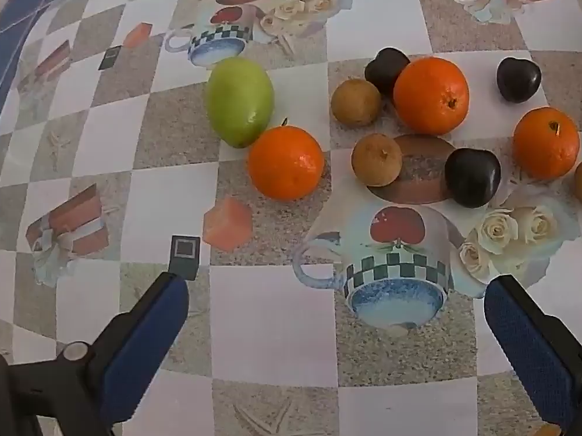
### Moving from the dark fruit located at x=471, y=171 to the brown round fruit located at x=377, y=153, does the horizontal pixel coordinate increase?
no

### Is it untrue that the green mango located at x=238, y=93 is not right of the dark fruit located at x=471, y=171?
no

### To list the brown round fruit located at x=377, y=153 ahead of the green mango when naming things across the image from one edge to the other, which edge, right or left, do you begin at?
right

